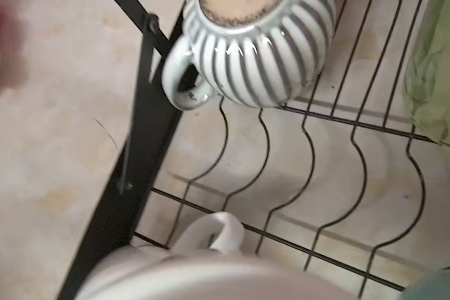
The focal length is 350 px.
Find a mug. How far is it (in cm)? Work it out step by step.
Pixel: (253, 41)
Edges: (184, 6), (326, 54)
Apparent span = √((326 − 184)² + (54 − 6)²) = 150 px
Physical span ≈ 9.6 cm
Distance from the camera = focal length × physical span / apparent span = 350 × 9.6 / 150 = 22.4 cm
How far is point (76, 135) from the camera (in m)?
0.367
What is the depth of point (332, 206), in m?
0.238
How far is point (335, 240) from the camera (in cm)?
23.3
